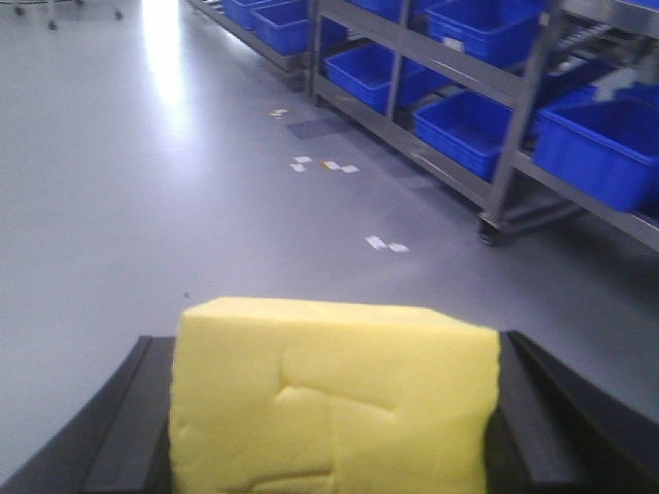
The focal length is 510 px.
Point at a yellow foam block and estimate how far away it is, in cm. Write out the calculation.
Location: (301, 396)
Endpoints: (172, 396), (496, 396)
Size in pixels = 496 - 172 = 324 px
Physical size ≈ 5.7 cm
Distance = focal length × physical size / size in pixels = 510 × 5.7 / 324 = 9.0 cm
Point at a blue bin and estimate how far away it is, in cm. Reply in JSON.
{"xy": [600, 146], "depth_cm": 136.1}
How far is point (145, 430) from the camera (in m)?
0.086
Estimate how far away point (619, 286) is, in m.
1.710
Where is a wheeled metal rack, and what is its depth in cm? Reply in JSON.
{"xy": [286, 62], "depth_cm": 268.8}
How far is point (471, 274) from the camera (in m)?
1.714
